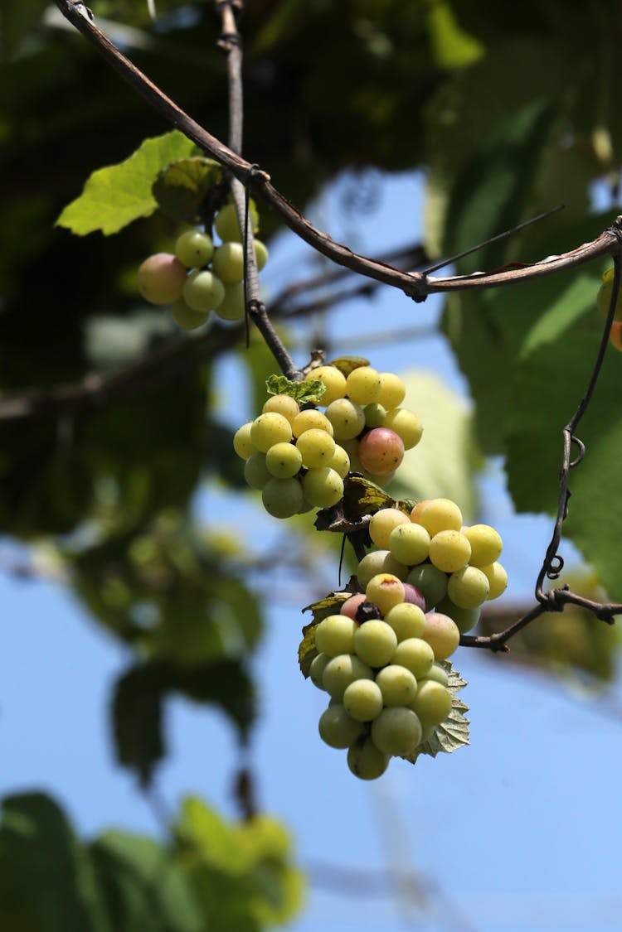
### Please report the distance between the lens and the grape bunch at x=381, y=675. Give it in cm. Just the number.
55.5

### In this picture, how far from the camera is the spot at pixel x=160, y=147, in cm? Just the number.
73.8

### Depth estimate for the green leaf at x=124, y=187, please. Give it in cm. Just the number.
75.2

### Estimate the camera's range to the spot at pixel x=344, y=627. Give it in cm. Just the number.
56.6

